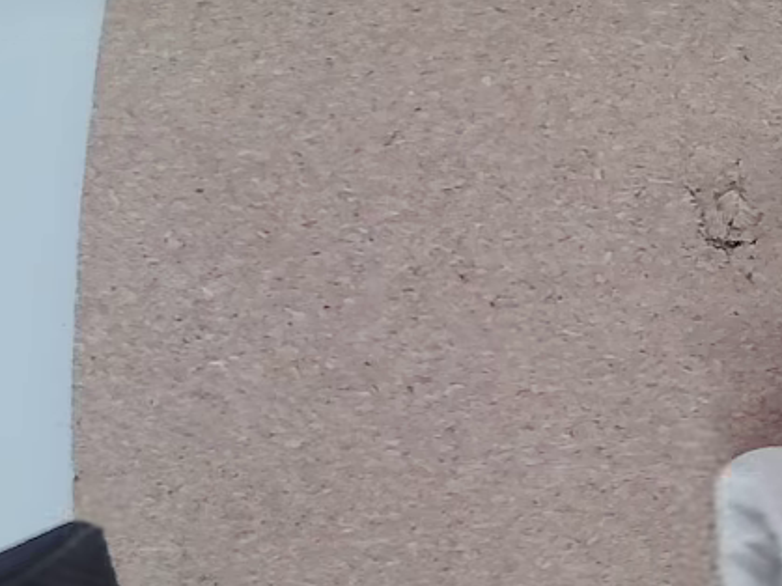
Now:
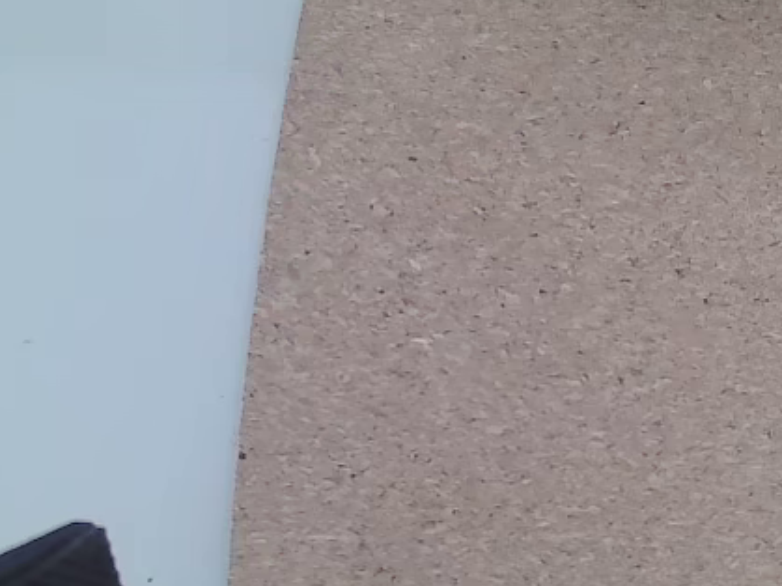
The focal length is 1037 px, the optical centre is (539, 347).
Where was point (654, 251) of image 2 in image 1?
[435, 257]
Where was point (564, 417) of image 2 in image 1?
[357, 428]
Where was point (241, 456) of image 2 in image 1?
[75, 478]
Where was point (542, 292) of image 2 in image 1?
[326, 307]
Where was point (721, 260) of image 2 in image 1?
[506, 261]
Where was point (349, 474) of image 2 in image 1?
[167, 491]
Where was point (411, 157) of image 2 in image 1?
[198, 189]
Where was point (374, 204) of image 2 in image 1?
[168, 237]
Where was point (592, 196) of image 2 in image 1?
[370, 209]
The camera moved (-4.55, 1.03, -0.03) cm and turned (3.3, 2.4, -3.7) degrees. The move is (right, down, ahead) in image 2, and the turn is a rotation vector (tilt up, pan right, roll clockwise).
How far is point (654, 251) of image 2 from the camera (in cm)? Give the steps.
Same point in image 1: (435, 257)
Lens distortion: small
Without the rotation = (435, 257) rotated by (-3.3, -2.4, 3.7) degrees = (395, 309)
Disparity in x = 395 - 654 = -259 px
Pixels from centre = 395 - 539 = -144 px
Depth = (focal length * move right - pixels from centre * move ahead) / disparity = (1037 * (-4.55) - (-144) * (-0.03)) / (-259) = (-4718.35 - 4.32) / (-259) = -4722.67 / (-259) = 18.2 cm
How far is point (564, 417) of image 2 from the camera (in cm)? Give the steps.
Same point in image 1: (357, 428)
Lens distortion: small
Without the rotation = (357, 428) rotated by (-3.3, -2.4, 3.7) degrees = (304, 476)
Disparity in x = 304 - 564 = -260 px
Pixels from centre = 304 - 539 = -235 px
Depth = (focal length * move right - pixels from centre * move ahead) / disparity = (1037 * (-4.55) - (-235) * (-0.03)) / (-260) = (-4718.35 - 7.05) / (-260) = -4725.4 / (-260) = 18.2 cm
